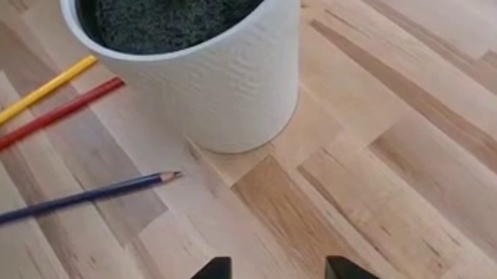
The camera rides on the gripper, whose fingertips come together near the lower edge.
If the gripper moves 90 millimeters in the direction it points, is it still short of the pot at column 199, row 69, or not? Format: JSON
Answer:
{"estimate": true}
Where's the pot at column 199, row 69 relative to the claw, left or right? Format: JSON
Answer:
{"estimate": "left"}
